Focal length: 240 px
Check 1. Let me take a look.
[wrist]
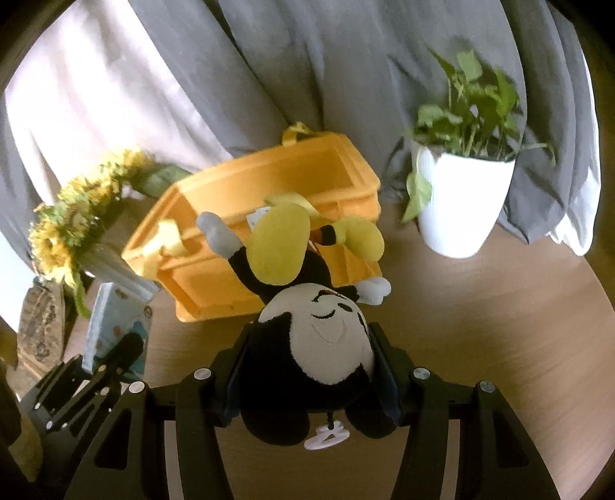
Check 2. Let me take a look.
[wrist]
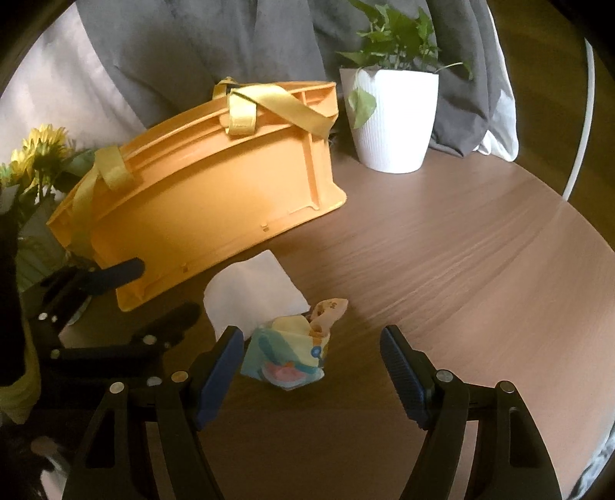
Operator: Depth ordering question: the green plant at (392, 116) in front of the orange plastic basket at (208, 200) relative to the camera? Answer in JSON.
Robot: {"estimate": false}
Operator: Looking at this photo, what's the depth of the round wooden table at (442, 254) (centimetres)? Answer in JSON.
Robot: {"estimate_cm": 20.8}
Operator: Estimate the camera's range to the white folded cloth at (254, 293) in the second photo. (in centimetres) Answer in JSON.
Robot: {"estimate_cm": 19.4}
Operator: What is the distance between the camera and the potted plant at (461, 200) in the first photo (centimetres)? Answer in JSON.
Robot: {"estimate_cm": 21.8}
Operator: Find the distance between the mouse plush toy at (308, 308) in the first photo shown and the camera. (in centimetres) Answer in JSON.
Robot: {"estimate_cm": 9.6}
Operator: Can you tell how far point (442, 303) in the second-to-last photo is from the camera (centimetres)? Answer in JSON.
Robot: {"estimate_cm": 25.4}
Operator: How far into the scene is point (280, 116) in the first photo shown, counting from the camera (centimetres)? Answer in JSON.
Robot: {"estimate_cm": 30.9}
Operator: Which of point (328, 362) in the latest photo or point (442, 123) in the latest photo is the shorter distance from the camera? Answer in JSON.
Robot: {"estimate": "point (328, 362) in the latest photo"}
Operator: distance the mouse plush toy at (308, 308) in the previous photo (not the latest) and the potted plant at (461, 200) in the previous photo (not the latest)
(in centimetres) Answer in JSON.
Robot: {"estimate_cm": 22.6}
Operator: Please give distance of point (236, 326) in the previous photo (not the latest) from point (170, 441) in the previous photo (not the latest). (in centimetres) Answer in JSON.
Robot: {"estimate_cm": 18.6}
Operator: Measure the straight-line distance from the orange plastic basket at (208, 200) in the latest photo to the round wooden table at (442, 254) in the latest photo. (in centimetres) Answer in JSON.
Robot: {"estimate_cm": 22.6}
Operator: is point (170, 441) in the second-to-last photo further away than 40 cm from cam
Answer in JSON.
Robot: {"estimate": false}
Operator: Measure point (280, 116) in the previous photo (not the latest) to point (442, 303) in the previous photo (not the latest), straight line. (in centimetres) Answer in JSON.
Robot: {"estimate_cm": 34.6}
